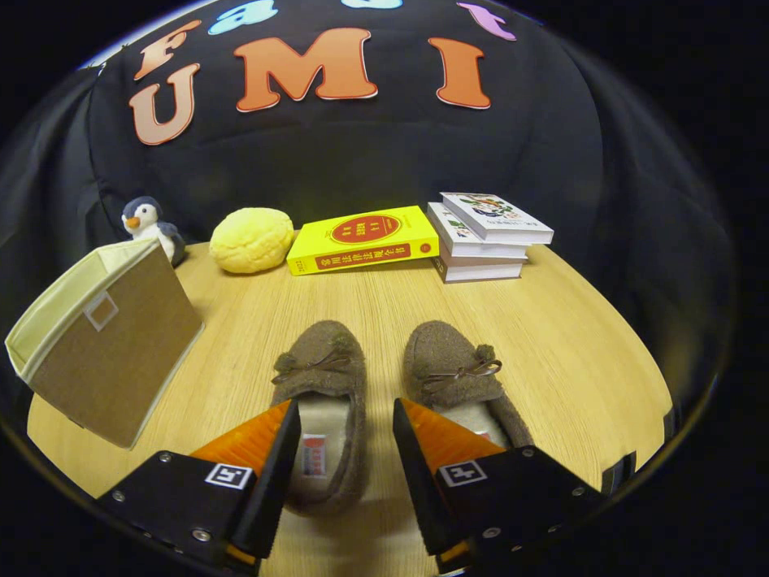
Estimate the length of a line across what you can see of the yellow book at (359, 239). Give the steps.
Real size ≈ 26.0 cm
Opposite edges: (291, 249), (434, 229)
Size in the image = √((434 − 291)² + (249 − 229)²) = 144 px
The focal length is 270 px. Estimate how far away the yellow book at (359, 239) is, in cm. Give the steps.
Depth = focal length × real size / size in the image = 270 × 26.0 / 144 = 48.8 cm
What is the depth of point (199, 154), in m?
0.566
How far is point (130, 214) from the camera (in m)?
0.416
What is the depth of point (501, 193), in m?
0.628
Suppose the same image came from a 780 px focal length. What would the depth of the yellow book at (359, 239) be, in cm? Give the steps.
Depth = focal length × real size / size in the image = 780 × 26.0 / 144 = 140.8 cm
